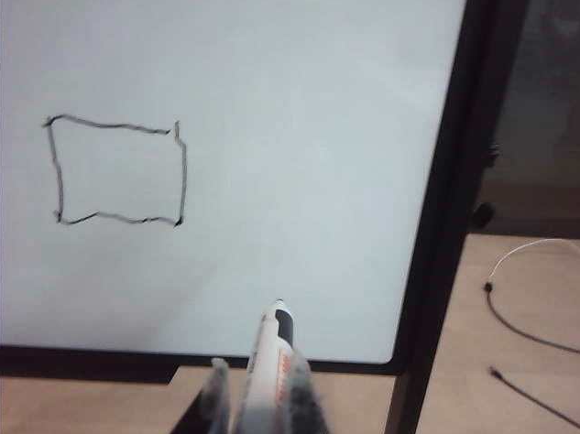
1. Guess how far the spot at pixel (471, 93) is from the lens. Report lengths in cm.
~29.0 cm
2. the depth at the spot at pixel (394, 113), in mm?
~307 mm
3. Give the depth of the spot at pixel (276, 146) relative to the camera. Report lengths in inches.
~12.7 in
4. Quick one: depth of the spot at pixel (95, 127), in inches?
~12.7 in
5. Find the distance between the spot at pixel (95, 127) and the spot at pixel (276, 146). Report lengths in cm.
~13.9 cm
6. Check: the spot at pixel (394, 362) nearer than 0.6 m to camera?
Yes
